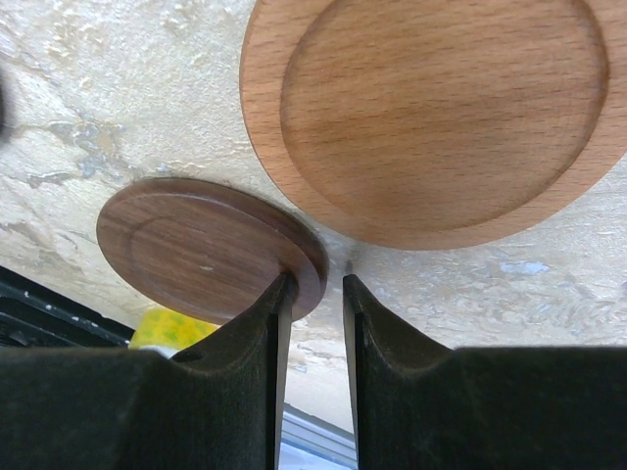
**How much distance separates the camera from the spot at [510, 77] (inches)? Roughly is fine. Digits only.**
3

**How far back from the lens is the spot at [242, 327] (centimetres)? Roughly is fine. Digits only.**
9

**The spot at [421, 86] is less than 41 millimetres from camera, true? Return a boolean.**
false

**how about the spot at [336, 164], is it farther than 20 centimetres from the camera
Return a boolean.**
false

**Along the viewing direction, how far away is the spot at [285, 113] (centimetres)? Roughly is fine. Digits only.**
9

